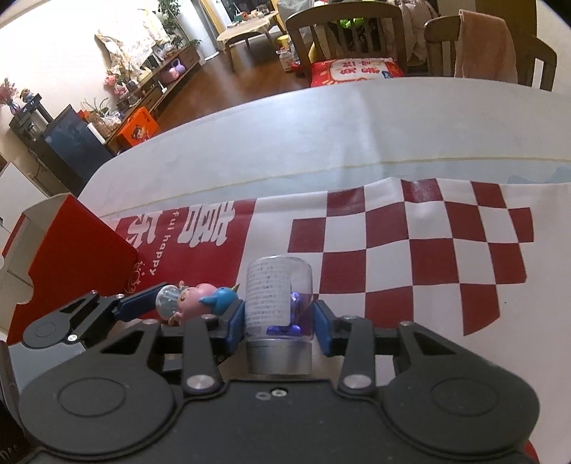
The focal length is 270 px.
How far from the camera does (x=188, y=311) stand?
16.5 cm

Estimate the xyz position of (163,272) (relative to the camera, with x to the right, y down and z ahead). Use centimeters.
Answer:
(-11.4, 2.7, 24.1)

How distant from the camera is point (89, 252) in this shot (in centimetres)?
20.8

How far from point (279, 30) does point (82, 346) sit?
417.9 centimetres

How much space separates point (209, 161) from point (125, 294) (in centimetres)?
18.8

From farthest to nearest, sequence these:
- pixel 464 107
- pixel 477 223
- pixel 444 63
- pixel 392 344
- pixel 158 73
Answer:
pixel 158 73 → pixel 444 63 → pixel 464 107 → pixel 477 223 → pixel 392 344

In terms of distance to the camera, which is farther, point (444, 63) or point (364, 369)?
point (444, 63)

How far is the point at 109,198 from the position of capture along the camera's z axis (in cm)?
38.0

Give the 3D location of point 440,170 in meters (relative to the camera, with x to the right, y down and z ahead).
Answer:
(0.141, -0.066, 0.197)

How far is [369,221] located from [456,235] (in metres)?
0.067

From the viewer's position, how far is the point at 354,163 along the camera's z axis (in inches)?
9.19

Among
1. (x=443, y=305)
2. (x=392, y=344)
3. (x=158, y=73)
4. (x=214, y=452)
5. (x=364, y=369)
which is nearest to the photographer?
(x=214, y=452)

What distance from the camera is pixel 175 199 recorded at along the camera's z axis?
299 mm

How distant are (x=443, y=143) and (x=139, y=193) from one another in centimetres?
39.0

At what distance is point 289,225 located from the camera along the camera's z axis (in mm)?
219

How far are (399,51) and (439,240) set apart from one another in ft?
3.274

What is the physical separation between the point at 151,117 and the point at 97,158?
80.9 centimetres

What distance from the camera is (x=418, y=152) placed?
21.5 cm

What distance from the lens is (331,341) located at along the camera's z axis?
95 mm

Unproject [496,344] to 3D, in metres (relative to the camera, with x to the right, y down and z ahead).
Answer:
(0.133, 0.061, 0.115)

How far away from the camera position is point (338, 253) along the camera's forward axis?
0.624ft

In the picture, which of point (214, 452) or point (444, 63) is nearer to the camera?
point (214, 452)

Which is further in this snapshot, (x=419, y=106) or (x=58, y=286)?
(x=419, y=106)
